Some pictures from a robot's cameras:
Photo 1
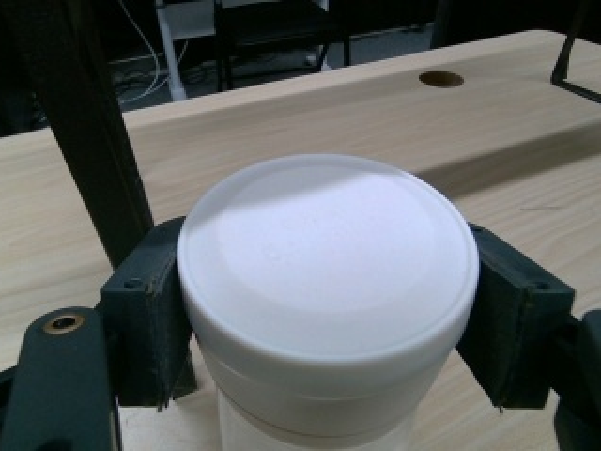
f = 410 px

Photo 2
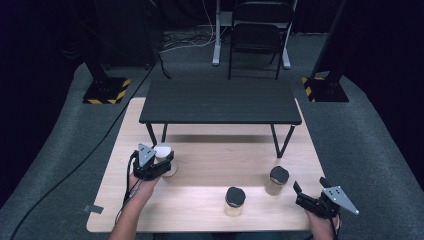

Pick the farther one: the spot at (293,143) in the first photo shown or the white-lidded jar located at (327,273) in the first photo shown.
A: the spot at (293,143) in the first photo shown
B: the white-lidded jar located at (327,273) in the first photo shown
A

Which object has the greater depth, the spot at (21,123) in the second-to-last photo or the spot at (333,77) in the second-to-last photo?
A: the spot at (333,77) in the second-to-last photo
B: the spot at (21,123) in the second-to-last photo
B

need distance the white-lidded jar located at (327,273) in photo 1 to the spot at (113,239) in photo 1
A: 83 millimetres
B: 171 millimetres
A

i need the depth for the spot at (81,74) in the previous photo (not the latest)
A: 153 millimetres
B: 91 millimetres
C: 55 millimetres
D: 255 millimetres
B

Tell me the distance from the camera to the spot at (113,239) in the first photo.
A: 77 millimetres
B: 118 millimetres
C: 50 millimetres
B

